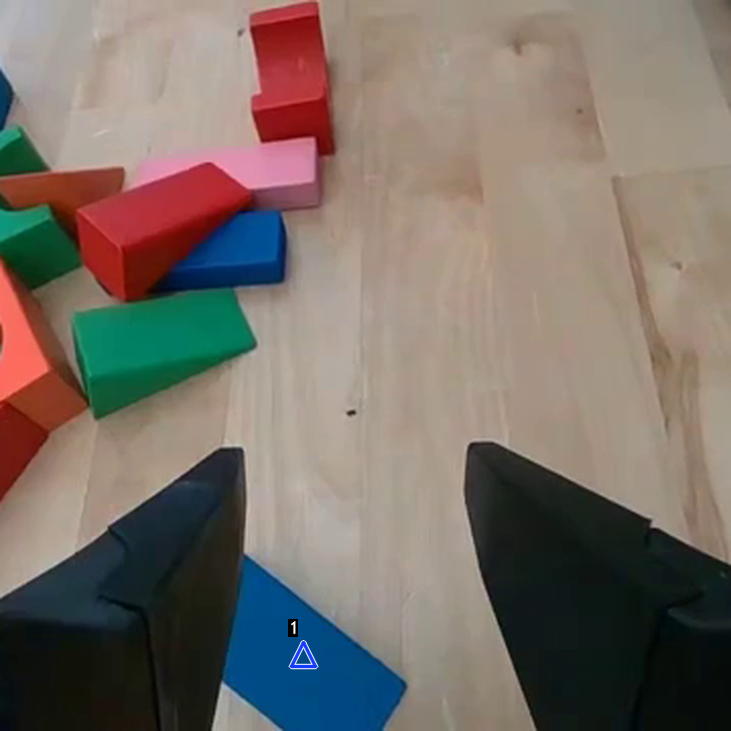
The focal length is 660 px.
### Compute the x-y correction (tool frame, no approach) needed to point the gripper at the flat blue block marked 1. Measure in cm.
0.7 left, 7.8 down

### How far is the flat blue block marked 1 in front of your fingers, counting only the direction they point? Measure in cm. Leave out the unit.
4.5

